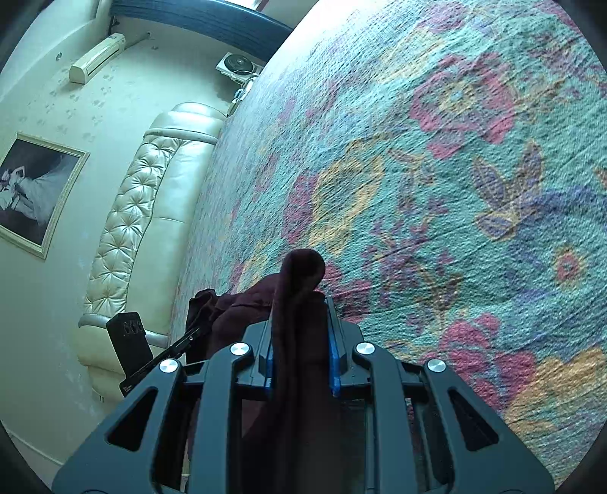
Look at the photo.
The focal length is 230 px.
Operator: Which one is more distant from the lens: the spot at <227, 227> or the spot at <259, 348>?
Robot: The spot at <227, 227> lies farther out.
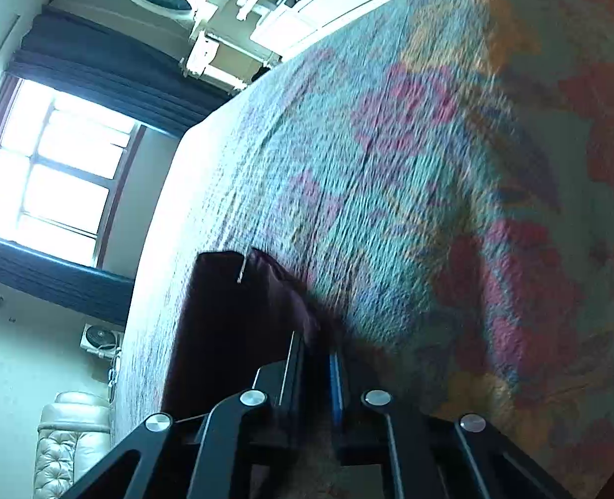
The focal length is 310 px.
Operator: Which one is more distant from the lens: the bedspread at <468, 189> or the spot at <78, 298>?
Robot: The spot at <78, 298> lies farther out.
